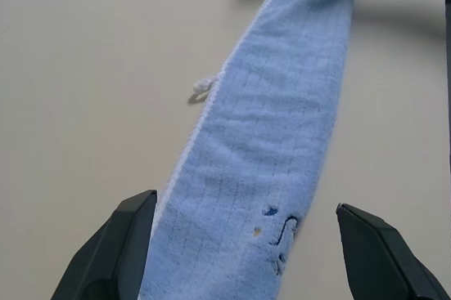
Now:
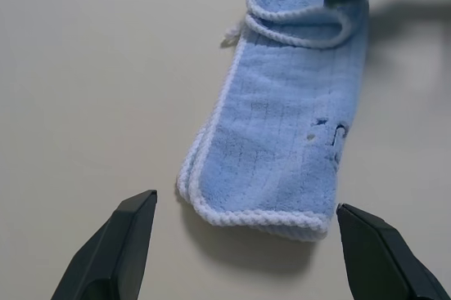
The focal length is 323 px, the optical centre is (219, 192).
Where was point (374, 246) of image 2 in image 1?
on the gripper
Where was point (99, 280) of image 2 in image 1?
on the gripper
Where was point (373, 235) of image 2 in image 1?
on the gripper
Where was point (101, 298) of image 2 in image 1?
on the gripper
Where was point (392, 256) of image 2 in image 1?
on the gripper
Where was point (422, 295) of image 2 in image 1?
on the gripper
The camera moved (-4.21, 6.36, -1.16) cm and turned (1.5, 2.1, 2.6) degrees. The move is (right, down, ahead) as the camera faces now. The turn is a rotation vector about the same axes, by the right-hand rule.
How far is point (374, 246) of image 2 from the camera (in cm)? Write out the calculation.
In image 1: it moves with the camera, so can't triangulate
Depth ≈ 9.5 cm
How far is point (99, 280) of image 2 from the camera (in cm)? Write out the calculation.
In image 1: it moves with the camera, so can't triangulate
Depth ≈ 7.7 cm
